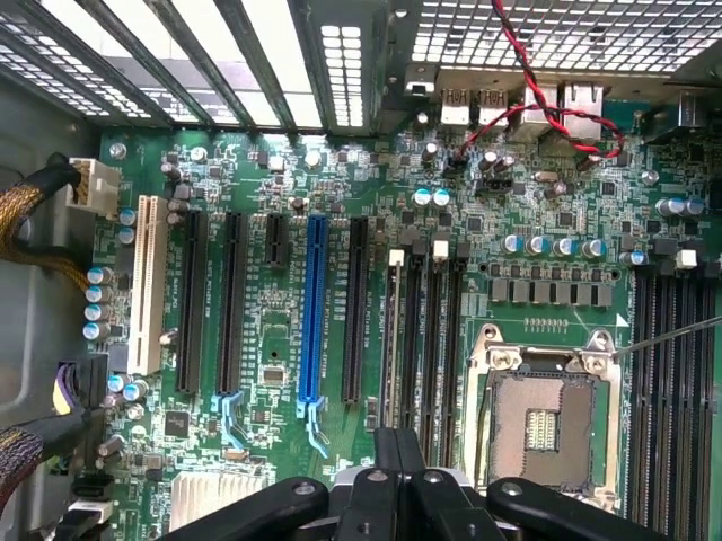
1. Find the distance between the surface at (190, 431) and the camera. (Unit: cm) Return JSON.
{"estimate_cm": 22.3}
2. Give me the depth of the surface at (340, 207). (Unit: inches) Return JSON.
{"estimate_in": 8.8}
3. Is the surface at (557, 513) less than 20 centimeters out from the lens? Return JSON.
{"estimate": true}
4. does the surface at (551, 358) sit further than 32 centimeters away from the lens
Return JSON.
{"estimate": false}
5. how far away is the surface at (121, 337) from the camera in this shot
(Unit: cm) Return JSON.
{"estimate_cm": 22.4}
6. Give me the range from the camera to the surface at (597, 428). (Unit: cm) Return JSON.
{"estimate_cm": 22.0}
